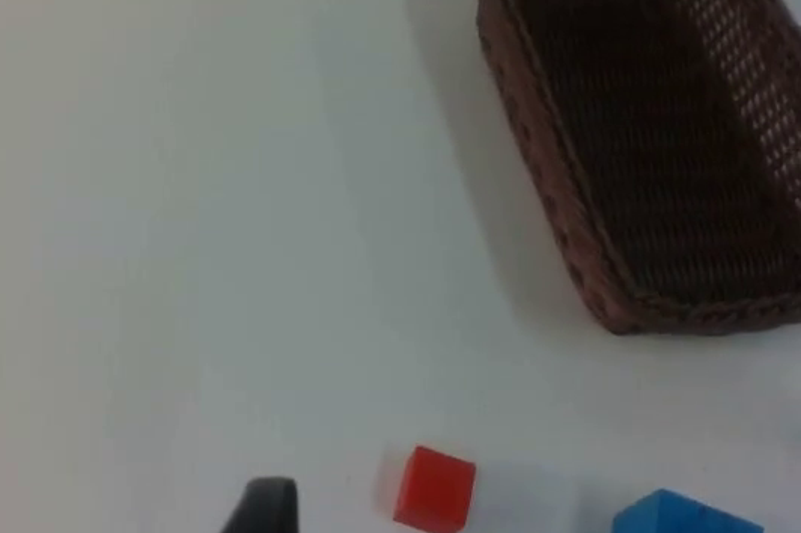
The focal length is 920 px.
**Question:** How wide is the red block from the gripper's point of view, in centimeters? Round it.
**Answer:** ~3 cm.

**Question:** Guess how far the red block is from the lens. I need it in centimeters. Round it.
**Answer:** ~41 cm.

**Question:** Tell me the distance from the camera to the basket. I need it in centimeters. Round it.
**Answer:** ~58 cm.

